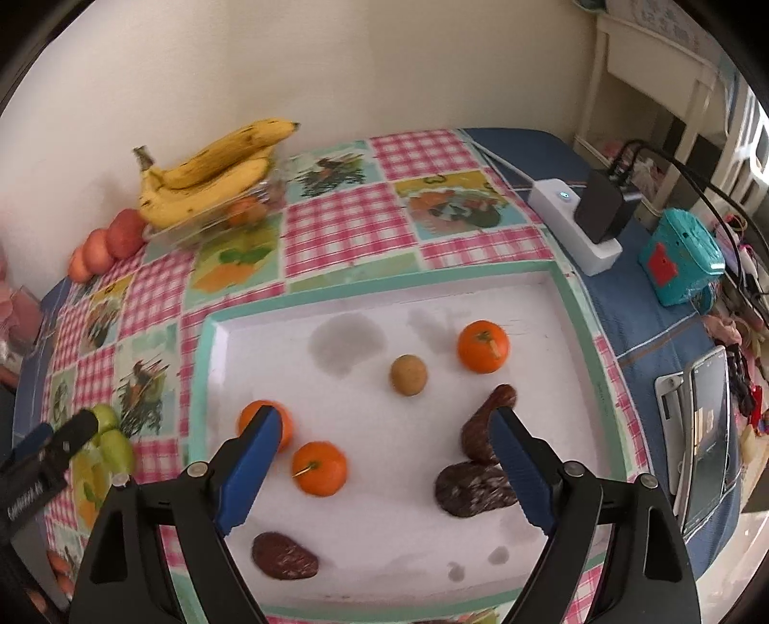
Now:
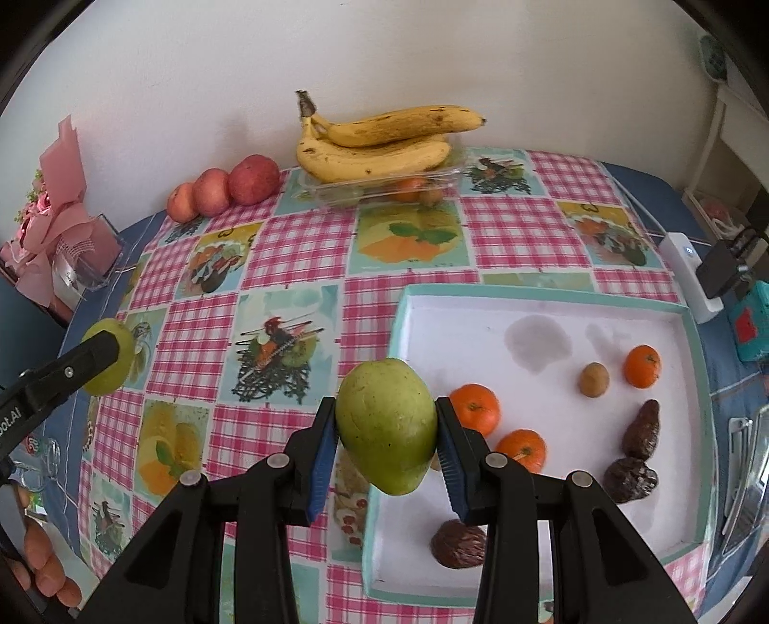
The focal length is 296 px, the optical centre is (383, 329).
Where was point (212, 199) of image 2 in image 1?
[98, 258]
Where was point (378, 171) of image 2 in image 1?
[198, 207]
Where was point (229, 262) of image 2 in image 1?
[110, 317]
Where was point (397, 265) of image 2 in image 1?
[218, 293]
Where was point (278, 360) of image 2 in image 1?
[142, 399]
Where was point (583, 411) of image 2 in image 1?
[399, 412]
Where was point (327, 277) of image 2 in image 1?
[170, 317]
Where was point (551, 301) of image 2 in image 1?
[352, 296]
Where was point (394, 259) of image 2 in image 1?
[217, 288]
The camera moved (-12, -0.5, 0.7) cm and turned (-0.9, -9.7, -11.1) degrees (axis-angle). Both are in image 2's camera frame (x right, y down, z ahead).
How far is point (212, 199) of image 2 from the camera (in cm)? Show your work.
In image 1: (98, 258)
Lens distortion: too large to triangulate
Depth: about 36.2 cm
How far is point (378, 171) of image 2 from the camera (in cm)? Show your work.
In image 1: (198, 207)
Lens distortion: too large to triangulate
Depth: about 26.9 cm
